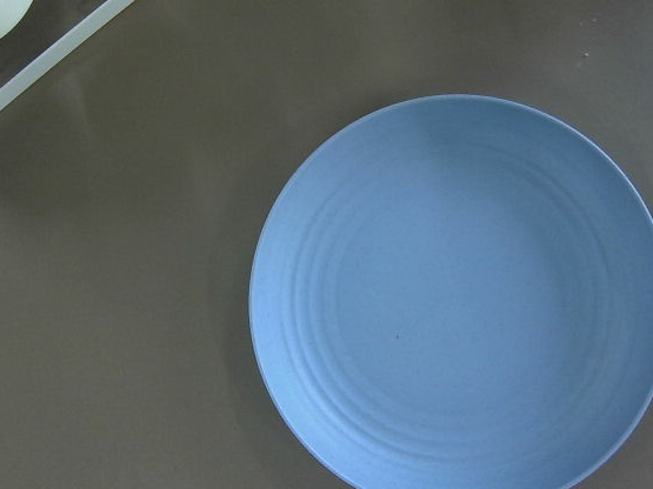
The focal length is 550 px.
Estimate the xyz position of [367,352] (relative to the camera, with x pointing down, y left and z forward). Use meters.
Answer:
(0.062, -0.024, 0.317)

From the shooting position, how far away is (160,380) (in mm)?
328

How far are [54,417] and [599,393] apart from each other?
0.316 meters

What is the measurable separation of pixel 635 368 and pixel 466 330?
9.4 cm

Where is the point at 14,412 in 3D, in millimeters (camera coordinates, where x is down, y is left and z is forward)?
(100, 186, 332)

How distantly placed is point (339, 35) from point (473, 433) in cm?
24.8

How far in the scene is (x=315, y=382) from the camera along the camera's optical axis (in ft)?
1.021

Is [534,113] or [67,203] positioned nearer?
[534,113]

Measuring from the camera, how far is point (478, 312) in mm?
315

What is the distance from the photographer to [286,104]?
1.095 feet

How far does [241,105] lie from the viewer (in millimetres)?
335

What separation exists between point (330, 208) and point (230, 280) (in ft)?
0.245

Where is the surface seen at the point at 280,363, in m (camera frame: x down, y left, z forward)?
(0.067, 0.026, 0.308)

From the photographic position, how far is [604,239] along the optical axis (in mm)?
307

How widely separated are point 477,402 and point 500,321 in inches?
1.90

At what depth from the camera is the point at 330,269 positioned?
320mm

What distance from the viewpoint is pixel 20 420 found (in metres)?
0.331

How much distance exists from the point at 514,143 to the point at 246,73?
0.167m

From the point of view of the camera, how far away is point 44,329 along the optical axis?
334 millimetres

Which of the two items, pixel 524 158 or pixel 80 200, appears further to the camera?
pixel 80 200
